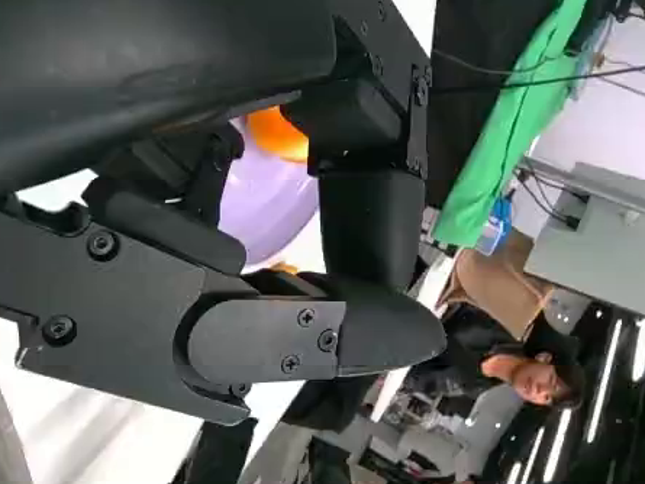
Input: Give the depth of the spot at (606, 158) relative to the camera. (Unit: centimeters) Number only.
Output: 204.8
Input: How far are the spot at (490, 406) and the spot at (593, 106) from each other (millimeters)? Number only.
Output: 3759
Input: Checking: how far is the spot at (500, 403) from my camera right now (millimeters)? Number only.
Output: 5147
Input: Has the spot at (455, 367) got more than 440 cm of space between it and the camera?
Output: no
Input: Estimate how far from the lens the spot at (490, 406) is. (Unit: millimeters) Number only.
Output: 5133
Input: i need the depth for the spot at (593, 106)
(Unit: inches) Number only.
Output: 78.2
